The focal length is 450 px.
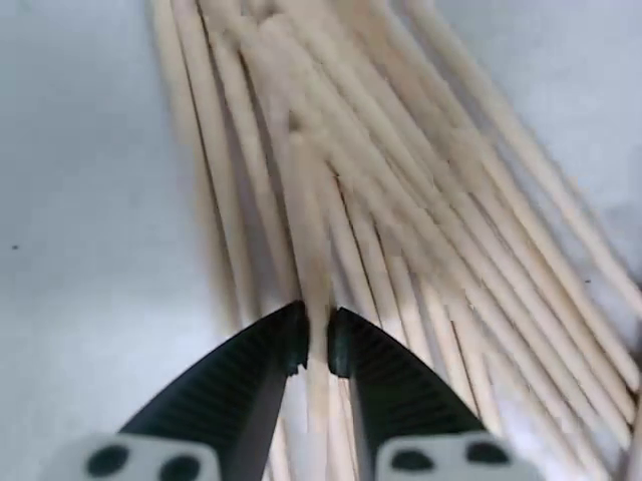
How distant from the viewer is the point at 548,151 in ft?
0.399

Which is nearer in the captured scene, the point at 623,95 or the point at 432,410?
the point at 432,410

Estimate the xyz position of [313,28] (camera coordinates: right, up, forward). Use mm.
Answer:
(-4, 51, 109)

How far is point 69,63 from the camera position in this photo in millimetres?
104

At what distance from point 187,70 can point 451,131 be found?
0.067 m

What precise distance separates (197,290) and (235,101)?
0.050m

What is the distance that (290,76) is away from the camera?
0.361ft

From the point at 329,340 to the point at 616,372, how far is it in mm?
92

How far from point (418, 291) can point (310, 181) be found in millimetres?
44

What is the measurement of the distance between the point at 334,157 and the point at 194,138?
1.38 inches

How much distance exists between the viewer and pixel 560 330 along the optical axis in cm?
13.5

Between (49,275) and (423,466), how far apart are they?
10.2 cm

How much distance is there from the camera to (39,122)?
0.107 meters

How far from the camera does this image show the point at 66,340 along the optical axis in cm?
12.2

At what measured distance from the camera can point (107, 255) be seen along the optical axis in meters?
0.117

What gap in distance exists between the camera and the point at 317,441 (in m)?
0.133

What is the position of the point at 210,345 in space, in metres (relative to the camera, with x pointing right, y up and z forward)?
(-0.034, -0.029, 0.127)

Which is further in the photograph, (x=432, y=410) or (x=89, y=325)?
(x=89, y=325)

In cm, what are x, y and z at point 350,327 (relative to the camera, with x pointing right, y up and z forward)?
(0.5, -2.2, 11.6)

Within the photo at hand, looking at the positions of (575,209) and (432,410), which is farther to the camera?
(575,209)

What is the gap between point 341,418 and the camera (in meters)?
0.131
